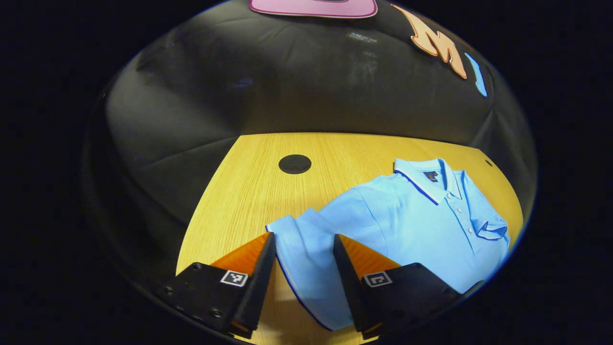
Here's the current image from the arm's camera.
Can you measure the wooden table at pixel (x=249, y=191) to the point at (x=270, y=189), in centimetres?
Somewhere around 3 cm.
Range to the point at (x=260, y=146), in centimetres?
It's roughly 29 cm from the lens.
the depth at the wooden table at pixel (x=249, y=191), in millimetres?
About 201 mm from the camera.
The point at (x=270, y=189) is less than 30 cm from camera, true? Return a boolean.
true
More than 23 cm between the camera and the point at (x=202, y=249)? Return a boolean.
false
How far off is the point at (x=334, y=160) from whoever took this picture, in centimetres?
26 cm or so.
